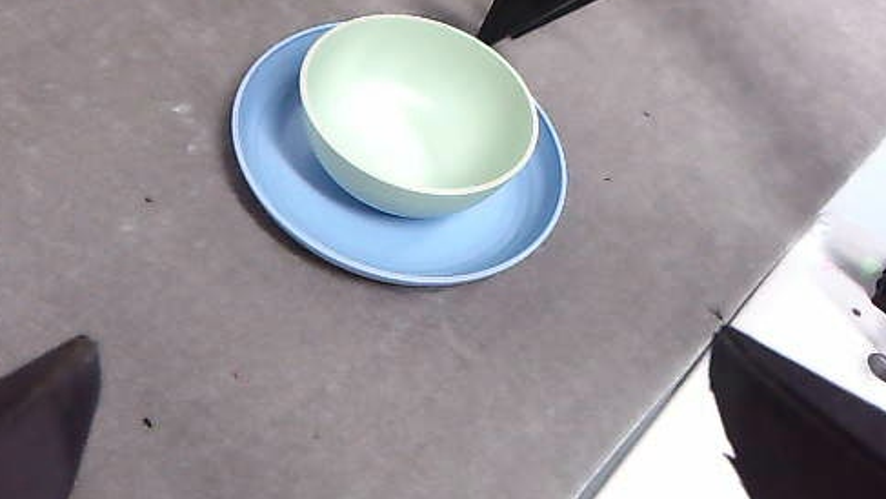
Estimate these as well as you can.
fingertips to the bowl at column 415, row 110 under 20 cm? (yes/no)
no
Tell me the along-axis distance from the gripper's tips to the plate at column 359, row 237. I need it in centimeters. Use a full sentence.
The fingertips would draw even with the plate at column 359, row 237 after a forward move of 30.4 cm.
How far left or right of the fingertips is the plate at column 359, row 237 in centimeters? Use a full sentence.
Measured left/right from the fingertips, the plate at column 359, row 237 sits 2.8 cm left.
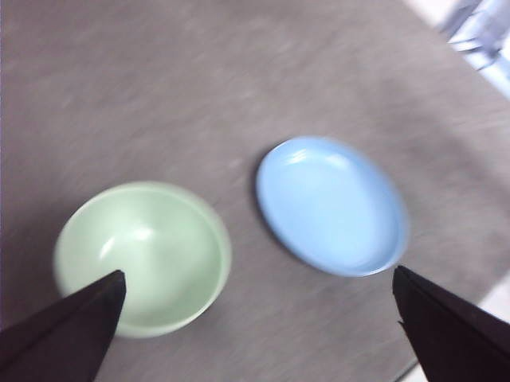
fingertips to the bowl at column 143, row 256 under 50 cm? (yes/no)
yes
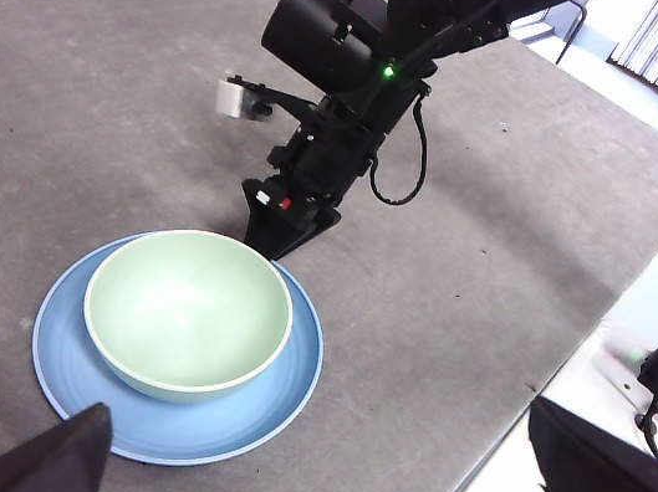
fingertips to the green bowl at column 190, row 307 under 20 cm? (yes/no)
no
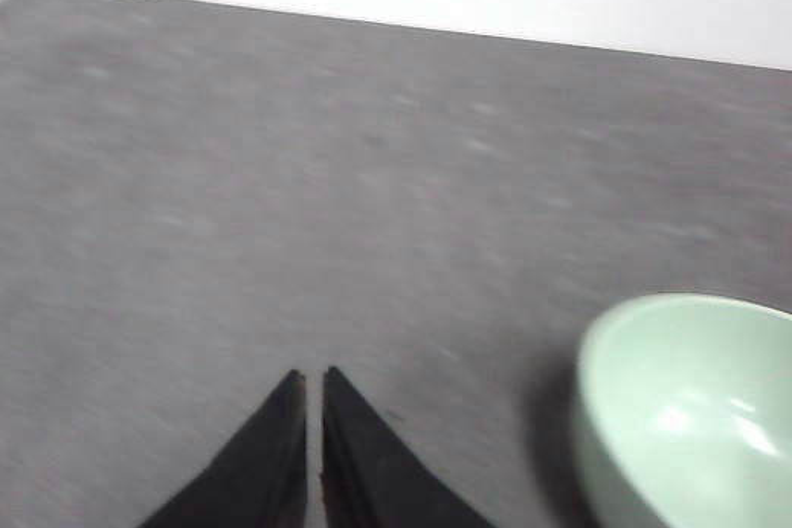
fingertips to the green bowl at column 693, row 429 under 10 cm? (yes/no)
no
